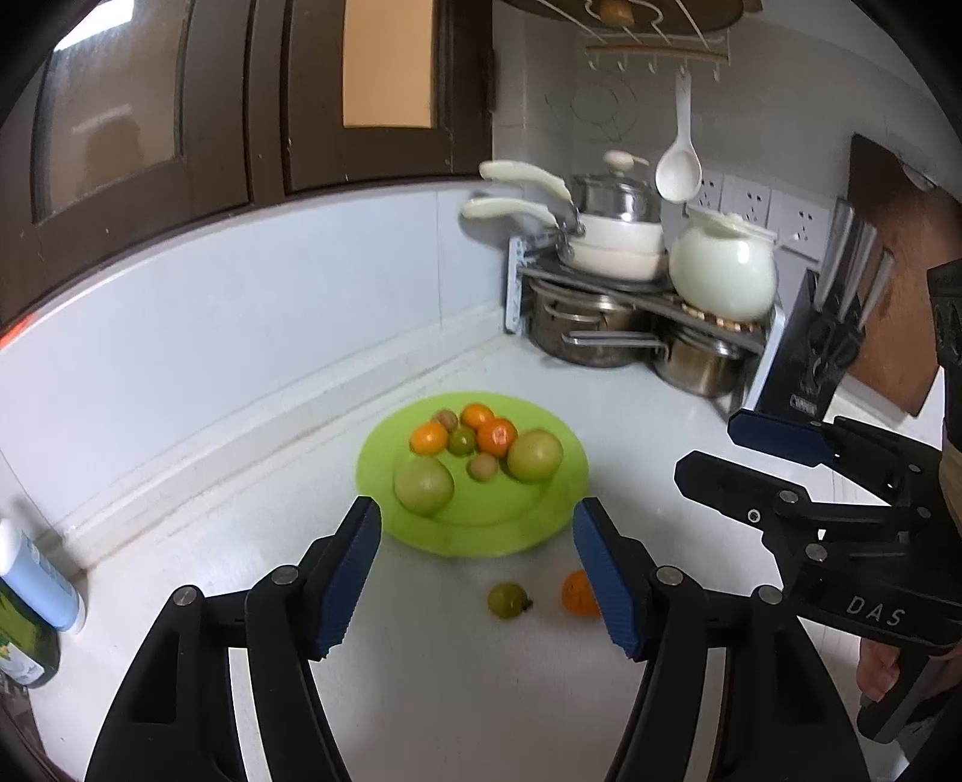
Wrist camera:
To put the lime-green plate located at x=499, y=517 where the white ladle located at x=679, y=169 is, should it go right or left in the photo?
Right.
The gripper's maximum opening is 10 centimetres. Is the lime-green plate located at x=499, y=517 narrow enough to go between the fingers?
No.
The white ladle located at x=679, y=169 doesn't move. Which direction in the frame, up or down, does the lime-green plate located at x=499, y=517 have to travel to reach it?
Up.
